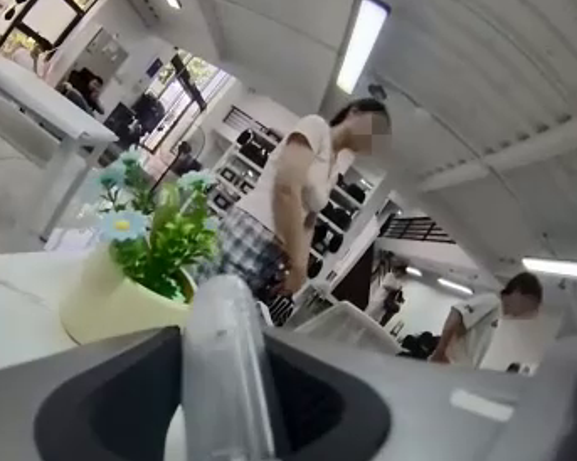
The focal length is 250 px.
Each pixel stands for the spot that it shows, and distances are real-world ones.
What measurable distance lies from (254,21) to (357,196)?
2756 mm

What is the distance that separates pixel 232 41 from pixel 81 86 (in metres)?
2.525

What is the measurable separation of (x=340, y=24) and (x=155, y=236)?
9.490 ft

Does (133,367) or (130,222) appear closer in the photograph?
(133,367)

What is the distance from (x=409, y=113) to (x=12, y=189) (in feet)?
12.907

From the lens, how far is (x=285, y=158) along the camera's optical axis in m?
0.896

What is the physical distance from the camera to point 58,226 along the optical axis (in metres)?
1.285

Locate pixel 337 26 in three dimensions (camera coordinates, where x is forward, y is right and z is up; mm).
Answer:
(2190, 630, 1994)

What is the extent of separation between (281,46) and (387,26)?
5.194ft

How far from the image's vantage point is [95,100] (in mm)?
2744

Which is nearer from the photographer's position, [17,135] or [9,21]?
[17,135]

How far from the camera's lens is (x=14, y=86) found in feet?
1.446

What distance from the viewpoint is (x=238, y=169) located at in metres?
3.557

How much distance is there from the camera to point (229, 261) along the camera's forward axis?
2.757 ft

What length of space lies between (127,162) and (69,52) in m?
4.708

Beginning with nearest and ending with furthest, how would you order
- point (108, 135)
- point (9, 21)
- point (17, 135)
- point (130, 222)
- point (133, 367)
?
point (133, 367) < point (130, 222) < point (17, 135) < point (108, 135) < point (9, 21)

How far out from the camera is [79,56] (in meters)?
2.481

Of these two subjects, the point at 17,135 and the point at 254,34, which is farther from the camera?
the point at 254,34

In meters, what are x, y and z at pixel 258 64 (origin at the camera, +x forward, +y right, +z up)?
(3.682, -0.343, 2.699)

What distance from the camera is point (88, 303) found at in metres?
0.164

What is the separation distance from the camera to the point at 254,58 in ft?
11.587

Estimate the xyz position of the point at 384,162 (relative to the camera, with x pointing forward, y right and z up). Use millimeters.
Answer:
(4010, 1524, 1021)

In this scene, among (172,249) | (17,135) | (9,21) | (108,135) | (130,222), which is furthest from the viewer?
(9,21)
